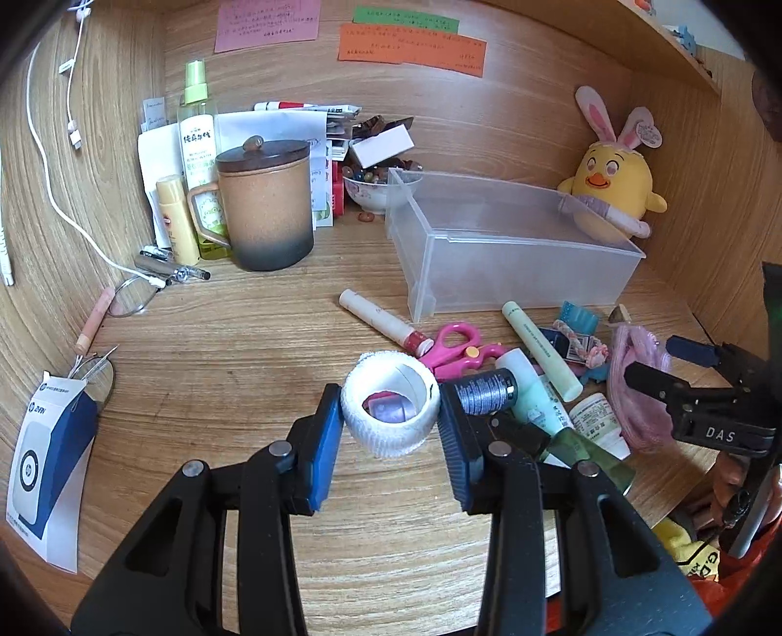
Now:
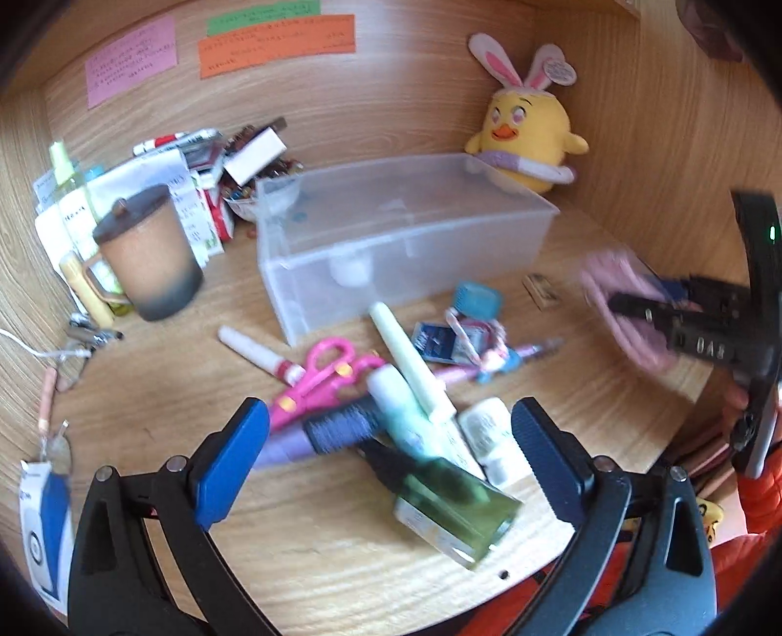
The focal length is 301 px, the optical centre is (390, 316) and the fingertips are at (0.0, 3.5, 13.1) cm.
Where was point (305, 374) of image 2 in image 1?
[433, 348]
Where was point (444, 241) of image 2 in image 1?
[561, 258]
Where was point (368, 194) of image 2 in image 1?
[480, 208]
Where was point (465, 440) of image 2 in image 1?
[576, 425]
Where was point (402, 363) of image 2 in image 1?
[536, 349]
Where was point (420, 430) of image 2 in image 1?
[545, 408]
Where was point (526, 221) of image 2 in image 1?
[623, 258]
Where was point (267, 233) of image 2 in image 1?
[419, 210]
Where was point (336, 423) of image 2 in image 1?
[480, 390]
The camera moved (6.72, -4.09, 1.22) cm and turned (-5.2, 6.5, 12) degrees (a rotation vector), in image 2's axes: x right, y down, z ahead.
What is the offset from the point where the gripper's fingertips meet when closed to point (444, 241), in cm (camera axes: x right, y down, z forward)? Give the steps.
Match in image 1: (561, 258)
Lens distortion: too large to triangulate
Depth by eye ~ 21.5 cm
Right of the camera = (x - centre x) * depth / focal length = (444 - 390) * 21.5 / 301 = 3.9 cm
Down from the camera = (y - centre y) * depth / focal length = (241 - 316) * 21.5 / 301 = -5.4 cm
From the fingertips = (right, down, depth) - fingertips = (3.9, -5.4, 21.5) - (0.0, 3.5, 13.1) = (3.9, -8.9, 8.4) cm
Between the fingers? no
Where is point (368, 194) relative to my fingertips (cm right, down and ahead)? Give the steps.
Match in image 1: (480, 208)
Lens distortion: too large to triangulate
Depth by eye ~ 32.8 cm
Right of the camera ~ -2.5 cm
Down from the camera ~ -14.1 cm
From the fingertips = (right, down, depth) - fingertips = (-2.5, -14.1, 32.8) - (0.0, 3.5, 13.1) = (-2.5, -17.6, 19.7) cm
Between the fingers? no
